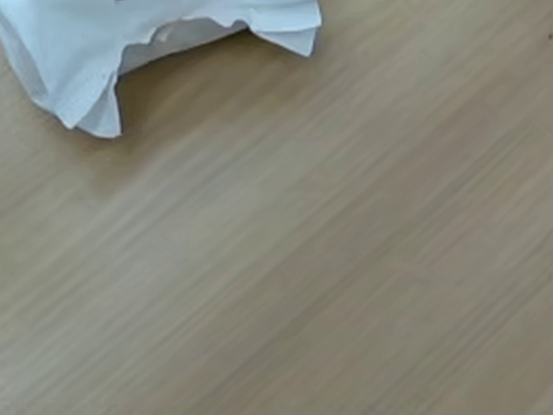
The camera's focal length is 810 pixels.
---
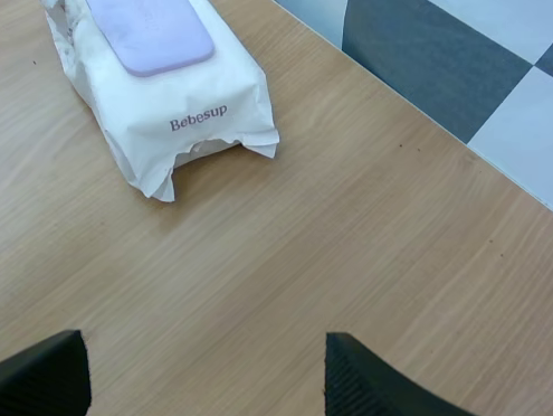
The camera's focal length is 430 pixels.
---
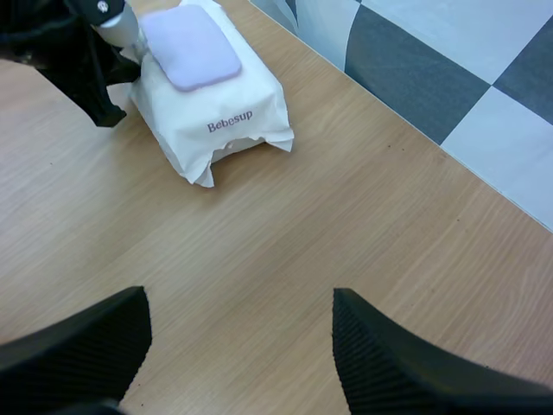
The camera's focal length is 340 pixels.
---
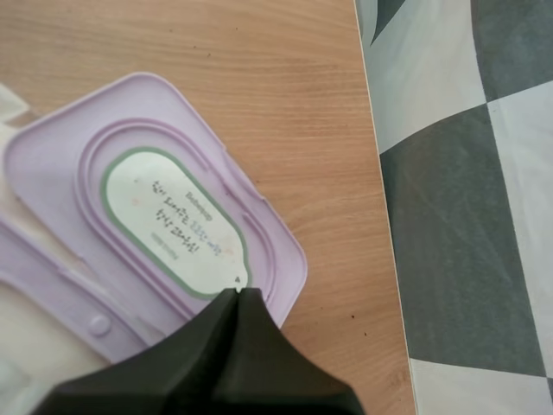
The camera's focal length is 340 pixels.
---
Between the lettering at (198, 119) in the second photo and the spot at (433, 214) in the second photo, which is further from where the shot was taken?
the spot at (433, 214) in the second photo

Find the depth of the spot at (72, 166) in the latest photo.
148 millimeters

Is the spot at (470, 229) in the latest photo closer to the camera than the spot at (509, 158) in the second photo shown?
yes

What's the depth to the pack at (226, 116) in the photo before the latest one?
287 millimeters

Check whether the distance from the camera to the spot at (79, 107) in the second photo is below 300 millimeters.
no

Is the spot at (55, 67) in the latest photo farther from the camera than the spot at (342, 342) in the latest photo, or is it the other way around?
the spot at (342, 342) in the latest photo

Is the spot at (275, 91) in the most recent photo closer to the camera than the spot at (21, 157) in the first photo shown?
yes

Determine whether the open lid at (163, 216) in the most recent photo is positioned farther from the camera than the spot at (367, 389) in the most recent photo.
no

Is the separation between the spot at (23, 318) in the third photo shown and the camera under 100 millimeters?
no

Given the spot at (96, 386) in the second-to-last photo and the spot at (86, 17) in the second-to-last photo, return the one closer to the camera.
the spot at (96, 386) in the second-to-last photo

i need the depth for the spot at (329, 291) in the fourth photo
211 millimeters

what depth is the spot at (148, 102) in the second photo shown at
283 millimeters

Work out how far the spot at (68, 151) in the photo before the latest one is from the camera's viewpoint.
338 millimeters

